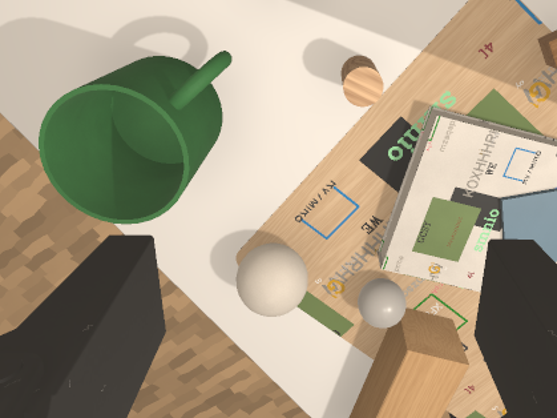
**Question:** how far away is the mug located at (130, 140) from the cylinder located at (360, 81)
(Unit: centimetres) Answer in JSON.
**Answer:** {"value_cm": 18.3}

**Question:** Camera-to-mug located at (130, 140) range in centimetres? Answer in JSON.
**Answer:** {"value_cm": 37.0}

**Question:** Work out which of the tile located at (549, 220) and the cylinder located at (360, 81) is closer to the camera. Answer in JSON.
**Answer:** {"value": "cylinder"}

**Question:** Calculate the distance from the ball located at (271, 280) to the tile located at (549, 220). (Unit: centimetres) Answer in JSON.
**Answer:** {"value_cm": 21.0}

